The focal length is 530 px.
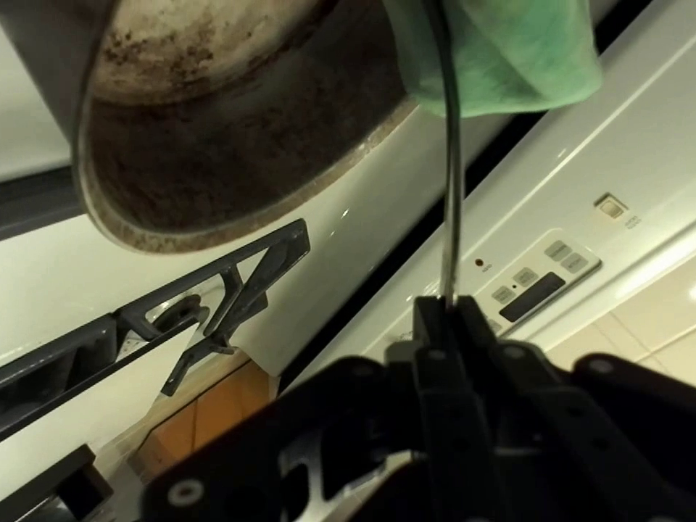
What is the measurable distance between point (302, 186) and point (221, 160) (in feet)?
0.106

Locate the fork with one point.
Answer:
(453, 217)

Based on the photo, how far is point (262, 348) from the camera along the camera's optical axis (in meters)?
0.770

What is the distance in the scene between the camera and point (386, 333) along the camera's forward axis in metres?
0.592

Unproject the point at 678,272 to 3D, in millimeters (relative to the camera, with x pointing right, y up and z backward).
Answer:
(319, -11, -510)

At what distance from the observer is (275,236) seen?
51.5 cm

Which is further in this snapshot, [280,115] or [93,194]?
[280,115]

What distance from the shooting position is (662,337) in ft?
1.787

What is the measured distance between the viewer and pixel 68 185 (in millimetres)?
240

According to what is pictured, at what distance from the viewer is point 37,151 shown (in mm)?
223

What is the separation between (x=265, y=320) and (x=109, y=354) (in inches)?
13.42

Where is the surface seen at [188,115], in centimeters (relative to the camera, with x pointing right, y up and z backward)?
(-5.7, 5.2, -19.1)

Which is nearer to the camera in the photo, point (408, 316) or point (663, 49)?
point (663, 49)

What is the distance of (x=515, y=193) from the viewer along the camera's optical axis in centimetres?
43.5

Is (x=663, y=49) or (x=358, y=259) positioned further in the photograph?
(x=358, y=259)

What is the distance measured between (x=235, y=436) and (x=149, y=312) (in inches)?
13.82

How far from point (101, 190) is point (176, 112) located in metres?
0.074

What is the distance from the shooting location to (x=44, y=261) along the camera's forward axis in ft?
0.902
